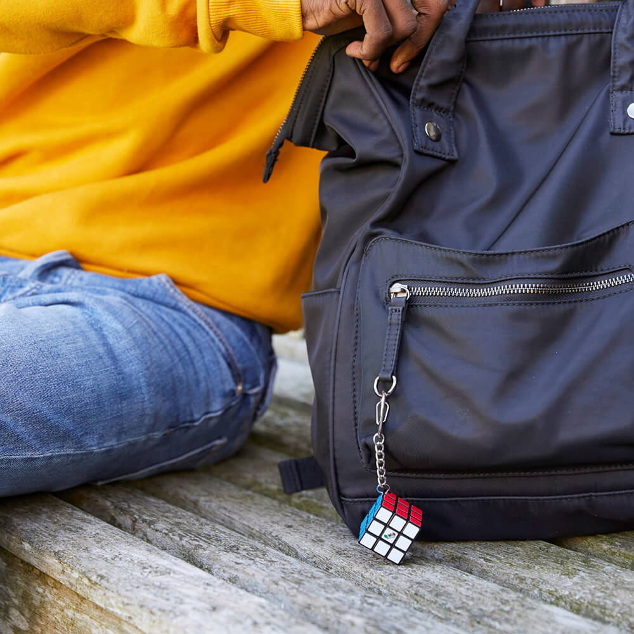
Less than 30 cm from the camera: is that where the metal keychain chain @ <380, 435> is? Write 1 for yes and 0 for no.
Answer:
0
From this vantage point, how far off is the rubik's cube keychain @ <388, 506>, in cm? Number only.
Answer:
74.2
Report the depth value at the surface at <428, 160>. Use cm. Number only.
Answer:
77.8
Let me check the distance from the surface at <523, 487> to the rubik's cube keychain @ <388, 506>. Use cm. Number only.
Answer:
9.4
Tell me the distance between the camera and the surface at <523, 487>. Use cm. Number only.
Answer:
75.0
